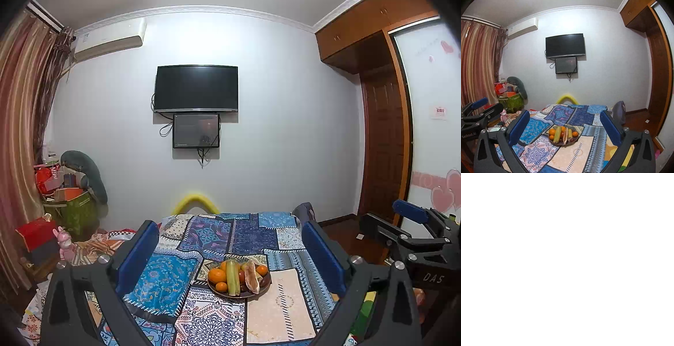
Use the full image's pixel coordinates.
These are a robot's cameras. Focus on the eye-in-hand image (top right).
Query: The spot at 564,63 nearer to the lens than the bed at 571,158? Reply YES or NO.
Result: NO
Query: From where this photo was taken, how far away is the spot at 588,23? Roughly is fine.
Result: The camera is 4 ft from the spot at 588,23.
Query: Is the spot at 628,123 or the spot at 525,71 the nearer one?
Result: Pretty sure it's the spot at 628,123.
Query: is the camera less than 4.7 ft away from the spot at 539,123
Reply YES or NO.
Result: YES
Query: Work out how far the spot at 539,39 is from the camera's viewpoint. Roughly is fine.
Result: Looks like 5 ft.
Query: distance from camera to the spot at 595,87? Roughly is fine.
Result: The depth is 5 ft.
